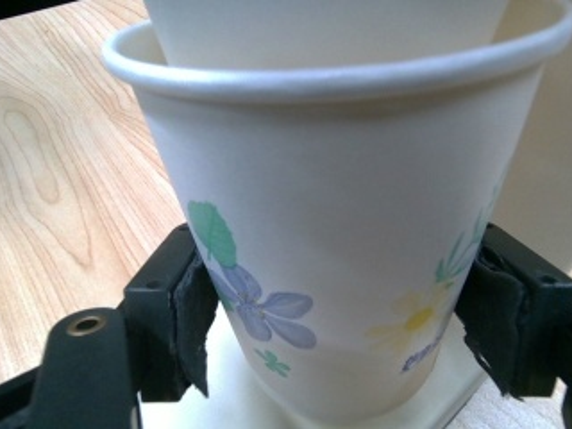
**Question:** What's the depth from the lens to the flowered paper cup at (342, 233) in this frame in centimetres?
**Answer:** 5.0 centimetres

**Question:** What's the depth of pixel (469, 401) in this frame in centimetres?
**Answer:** 12.0 centimetres

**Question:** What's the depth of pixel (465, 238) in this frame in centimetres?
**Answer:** 5.9 centimetres

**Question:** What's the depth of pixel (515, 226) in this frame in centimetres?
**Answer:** 9.0 centimetres

